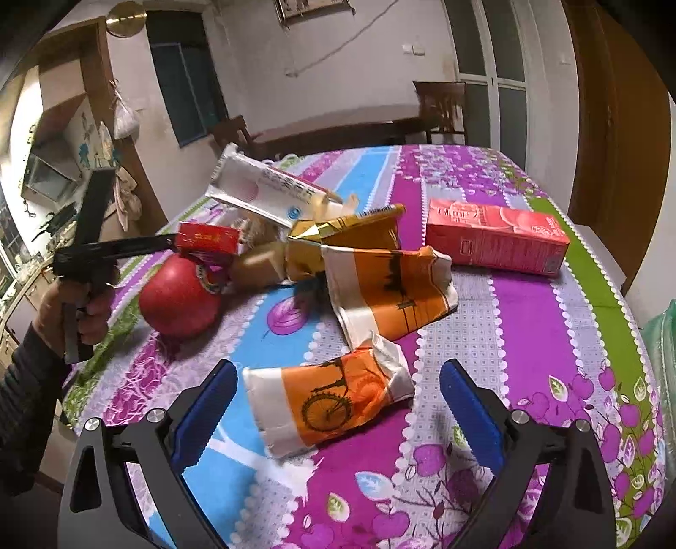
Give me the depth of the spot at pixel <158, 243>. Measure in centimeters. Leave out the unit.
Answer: 21.0
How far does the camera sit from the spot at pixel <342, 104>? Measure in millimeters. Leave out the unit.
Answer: 1770
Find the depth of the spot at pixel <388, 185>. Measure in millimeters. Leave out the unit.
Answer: 373
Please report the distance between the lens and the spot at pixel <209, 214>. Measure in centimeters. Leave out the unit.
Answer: 45.4
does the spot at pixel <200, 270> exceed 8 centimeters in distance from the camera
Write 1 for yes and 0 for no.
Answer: 1
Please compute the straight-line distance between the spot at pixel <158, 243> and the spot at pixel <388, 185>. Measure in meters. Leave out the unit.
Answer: 0.323
